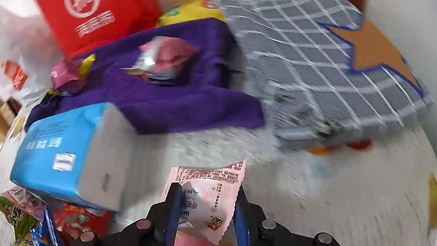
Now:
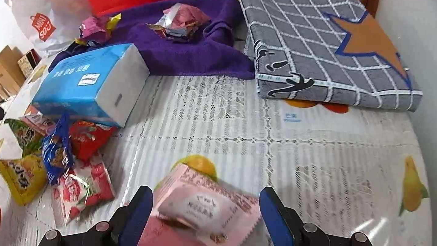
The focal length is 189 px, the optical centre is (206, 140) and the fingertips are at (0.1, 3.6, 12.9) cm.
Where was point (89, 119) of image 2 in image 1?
[77, 203]
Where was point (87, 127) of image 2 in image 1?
[78, 215]
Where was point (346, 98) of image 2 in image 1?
[372, 133]
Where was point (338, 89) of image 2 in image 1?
[366, 127]
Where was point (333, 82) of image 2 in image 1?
[359, 119]
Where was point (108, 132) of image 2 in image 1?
[103, 218]
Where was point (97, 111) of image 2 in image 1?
[82, 201]
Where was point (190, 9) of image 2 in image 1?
[173, 42]
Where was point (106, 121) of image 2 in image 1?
[97, 207]
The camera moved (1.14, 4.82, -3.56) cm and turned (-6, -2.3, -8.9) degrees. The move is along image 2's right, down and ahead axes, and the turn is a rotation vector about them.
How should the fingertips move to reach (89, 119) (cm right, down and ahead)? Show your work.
Same point in image 1: (77, 203)
Lens distortion: too large to triangulate
Depth by eye: about 17.7 cm
Right of the camera: about -12.8 cm
Down from the camera: about -2.4 cm
From the fingertips = (right, down, depth) - fingertips = (-12.8, -2.4, 17.7) - (0.1, 3.6, 12.9) = (-12.9, -6.0, 4.8) cm
Would closing now pinch that exact spot? no
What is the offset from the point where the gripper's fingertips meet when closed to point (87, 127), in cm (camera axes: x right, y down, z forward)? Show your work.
Same point in image 1: (78, 215)
Lens distortion: too large to triangulate
Depth by eye: about 17.1 cm
Right of the camera: about -12.5 cm
Down from the camera: about -1.4 cm
From the fingertips = (right, down, depth) - fingertips = (-12.5, -1.4, 17.1) - (0.1, 3.6, 12.9) = (-12.6, -5.0, 4.2) cm
Would closing now pinch that exact spot? no
